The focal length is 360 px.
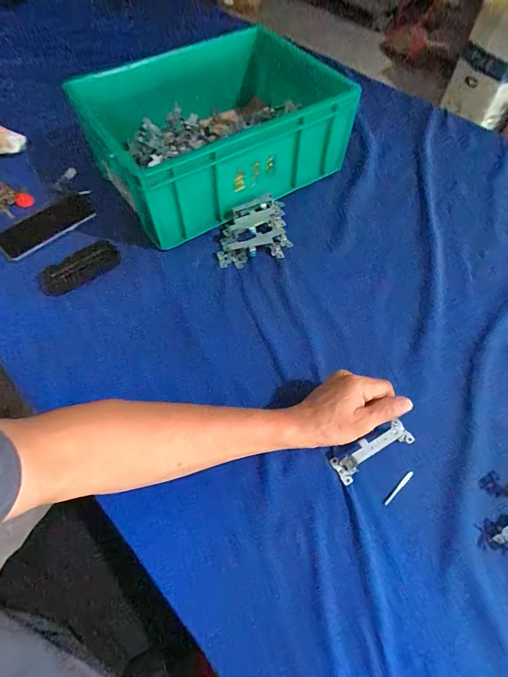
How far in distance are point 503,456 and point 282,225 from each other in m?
0.456

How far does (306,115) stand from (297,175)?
0.366ft

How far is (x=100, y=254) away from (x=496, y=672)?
69.6 cm

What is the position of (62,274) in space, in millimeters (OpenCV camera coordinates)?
(-301, -101, 576)

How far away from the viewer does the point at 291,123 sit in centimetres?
54.6

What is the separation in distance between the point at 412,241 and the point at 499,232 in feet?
0.527

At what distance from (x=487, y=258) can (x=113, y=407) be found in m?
0.615

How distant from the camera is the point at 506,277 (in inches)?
23.05

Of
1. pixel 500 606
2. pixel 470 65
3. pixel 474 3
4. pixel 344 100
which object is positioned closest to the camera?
pixel 500 606

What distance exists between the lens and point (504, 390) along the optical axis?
18.85 inches

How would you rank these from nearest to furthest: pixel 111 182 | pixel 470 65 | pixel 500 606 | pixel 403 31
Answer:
pixel 500 606
pixel 111 182
pixel 470 65
pixel 403 31

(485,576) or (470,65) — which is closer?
(485,576)

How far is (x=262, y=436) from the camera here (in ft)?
1.282

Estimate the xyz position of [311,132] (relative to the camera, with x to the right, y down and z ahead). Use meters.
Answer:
(0.094, -0.334, 0.591)

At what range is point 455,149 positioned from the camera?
2.459 feet

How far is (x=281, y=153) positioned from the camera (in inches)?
23.21

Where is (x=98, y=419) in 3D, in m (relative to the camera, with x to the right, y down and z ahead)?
(-0.139, 0.073, 0.328)

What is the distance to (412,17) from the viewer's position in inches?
81.45

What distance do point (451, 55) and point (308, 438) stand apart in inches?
108.11

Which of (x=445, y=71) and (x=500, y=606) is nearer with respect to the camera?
(x=500, y=606)

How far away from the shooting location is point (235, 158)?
1.771 feet

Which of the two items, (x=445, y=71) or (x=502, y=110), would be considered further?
(x=445, y=71)

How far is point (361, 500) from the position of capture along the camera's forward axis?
414 mm
